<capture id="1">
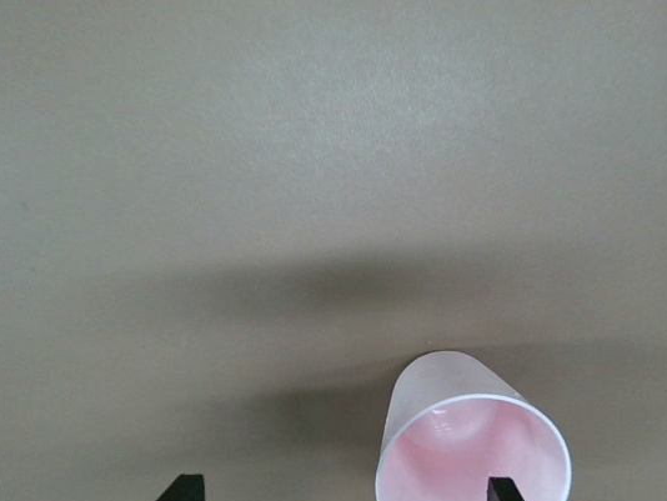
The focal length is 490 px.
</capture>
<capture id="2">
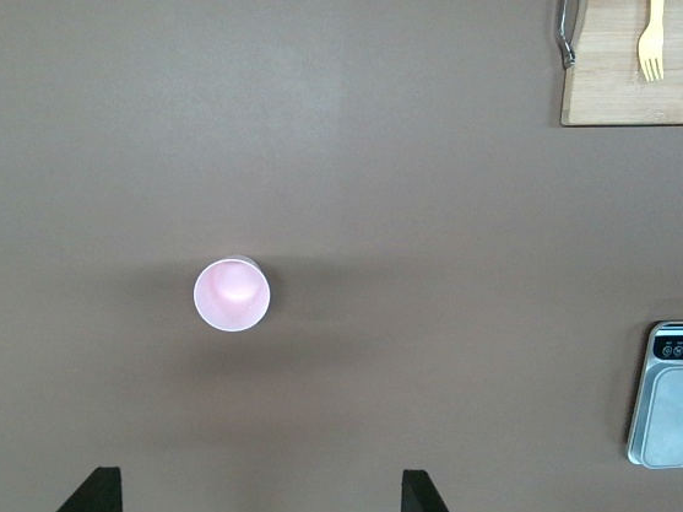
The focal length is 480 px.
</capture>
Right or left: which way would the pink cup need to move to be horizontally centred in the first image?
left
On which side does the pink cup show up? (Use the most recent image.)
left
